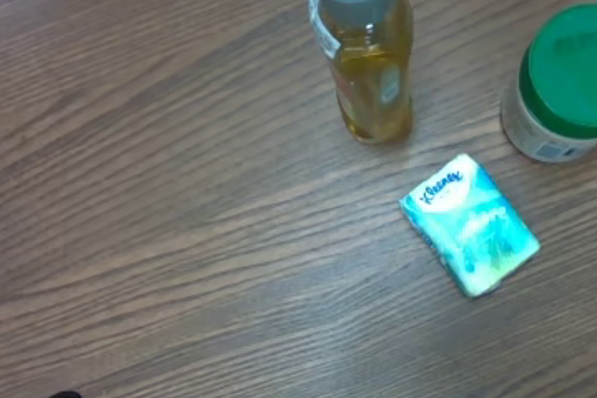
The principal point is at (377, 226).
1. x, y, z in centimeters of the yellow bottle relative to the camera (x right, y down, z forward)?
(-0.8, -8.5, 20.3)
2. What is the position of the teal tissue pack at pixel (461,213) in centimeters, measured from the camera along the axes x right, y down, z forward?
(4.9, -0.7, 32.1)
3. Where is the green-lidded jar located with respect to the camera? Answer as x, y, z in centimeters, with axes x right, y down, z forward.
(10.1, -6.7, 26.9)
